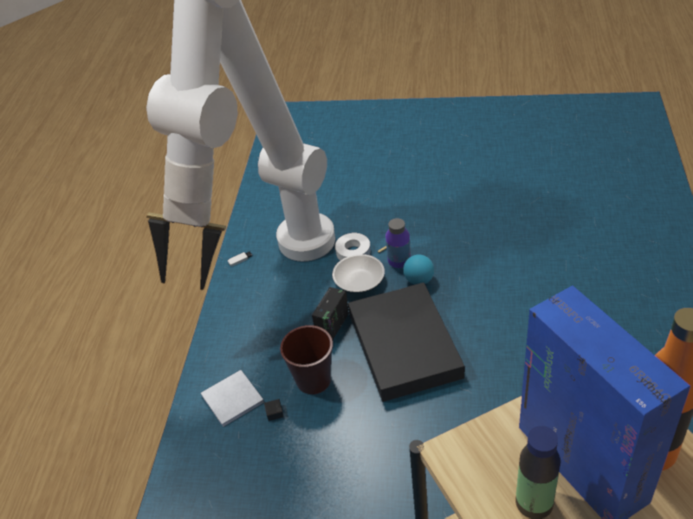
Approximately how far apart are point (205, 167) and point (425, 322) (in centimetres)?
47.0

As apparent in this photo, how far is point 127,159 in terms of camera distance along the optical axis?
2.925m

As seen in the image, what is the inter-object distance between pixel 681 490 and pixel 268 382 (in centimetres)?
68.6

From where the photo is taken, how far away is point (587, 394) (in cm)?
78.1

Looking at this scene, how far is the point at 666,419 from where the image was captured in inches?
29.25

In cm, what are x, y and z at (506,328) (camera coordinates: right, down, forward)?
(27.9, 12.0, 137.3)

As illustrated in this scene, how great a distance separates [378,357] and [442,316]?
16.4 cm

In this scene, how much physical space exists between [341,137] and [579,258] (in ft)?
2.079

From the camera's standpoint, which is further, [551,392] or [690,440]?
[690,440]

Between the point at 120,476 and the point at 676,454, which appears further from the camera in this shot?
the point at 120,476

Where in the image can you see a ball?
[418,269]

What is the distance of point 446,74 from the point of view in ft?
10.232

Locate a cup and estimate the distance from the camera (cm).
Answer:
(307,352), 133.1 cm

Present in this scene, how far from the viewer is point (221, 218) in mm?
2629

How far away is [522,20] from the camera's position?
3364 millimetres

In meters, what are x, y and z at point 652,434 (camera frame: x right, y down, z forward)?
(0.291, 0.167, 0.748)

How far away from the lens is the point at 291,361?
1311 millimetres

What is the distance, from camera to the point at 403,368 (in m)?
1.292

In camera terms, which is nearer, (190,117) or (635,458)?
(635,458)
